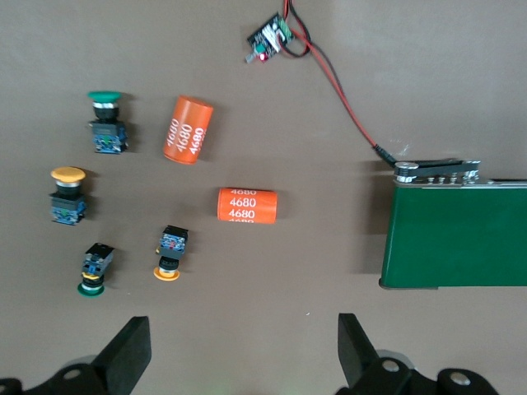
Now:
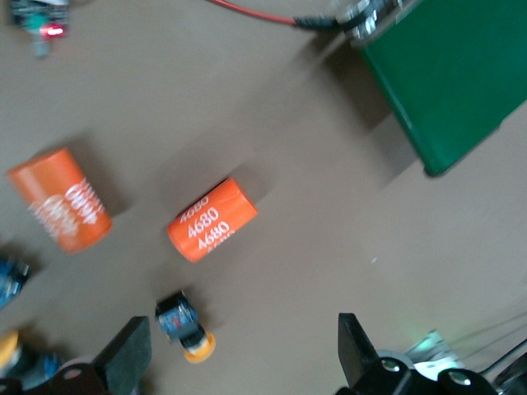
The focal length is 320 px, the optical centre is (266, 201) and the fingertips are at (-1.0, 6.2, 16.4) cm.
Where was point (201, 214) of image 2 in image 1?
[246, 197]
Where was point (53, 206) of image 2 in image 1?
[186, 129]
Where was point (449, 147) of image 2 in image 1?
[402, 277]
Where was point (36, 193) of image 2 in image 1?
[183, 117]
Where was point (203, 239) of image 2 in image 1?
[235, 211]
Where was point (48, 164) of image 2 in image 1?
[200, 109]
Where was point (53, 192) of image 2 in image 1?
[189, 123]
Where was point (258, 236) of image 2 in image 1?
[259, 237]
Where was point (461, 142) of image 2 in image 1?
[410, 280]
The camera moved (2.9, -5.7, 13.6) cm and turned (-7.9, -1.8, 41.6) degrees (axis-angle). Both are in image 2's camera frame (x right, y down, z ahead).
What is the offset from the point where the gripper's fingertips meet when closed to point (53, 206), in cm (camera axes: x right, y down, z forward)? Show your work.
In image 1: (186, 129)
Lens distortion: small
Without the rotation = (186, 129) rotated by (7.9, 1.8, -41.6) degrees = (150, 156)
Disparity in x = 150 - 53 = 97 px
Pixels from centre = 150 - 266 = -116 px
Depth = (focal length * move right - pixels from centre * move ahead) / disparity = (320 * 2.9 - (-116) * 13.6) / 97 = (928 - (-1577.6)) / 97 = 2505.6 / 97 = 25.8 cm
Right of the camera: about -17.3 cm
Down from the camera: about 0.4 cm
Offset = (right, down, depth) - fingertips = (-17.3, 0.4, 25.8) - (-1.0, 6.2, 16.4) = (-16.3, -5.8, 9.4) cm
Between the fingers? no
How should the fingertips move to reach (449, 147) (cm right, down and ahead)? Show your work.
In image 1: (402, 277)
Lens distortion: small
Without the rotation = (402, 277) rotated by (7.9, 1.8, -41.6) degrees = (414, 123)
Disparity in x = 414 - 449 = -35 px
Pixels from centre = 414 - 266 = 148 px
Depth = (focal length * move right - pixels from centre * move ahead) / disparity = (320 * 2.9 - 148 * 13.6) / (-35) = (928 - 2012.8) / (-35) = -1084.8 / (-35) = 31.0 cm
Right of the camera: about 18.0 cm
Down from the camera: about -5.2 cm
Offset = (right, down, depth) - fingertips = (18.0, -5.2, 31.0) - (-1.0, 6.2, 16.4) = (19.0, -11.4, 14.6) cm
Between the fingers? no
